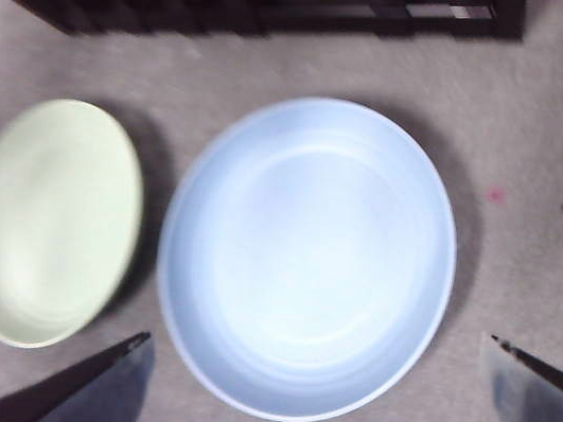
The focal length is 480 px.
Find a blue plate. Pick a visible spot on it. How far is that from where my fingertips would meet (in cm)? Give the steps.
Where the fingertips would meet: pixel (328, 345), depth: about 13.4 cm
Blue plate: pixel (308, 256), depth: about 31.9 cm
Ahead = object depth - fingertip depth = 31.9 - 13.4 = 18.5 cm
Right of the fingertips: about -1.4 cm
Down from the fingertips: about -2.4 cm
Straight-line distance = sqrt(ahead^2 + right^2 + down^2) = sqrt(18.5^2 + (-1.4)^2 + (-2.4)^2) = 18.7 cm
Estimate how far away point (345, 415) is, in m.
0.30
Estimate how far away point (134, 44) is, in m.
0.41
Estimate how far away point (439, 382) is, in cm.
27.8
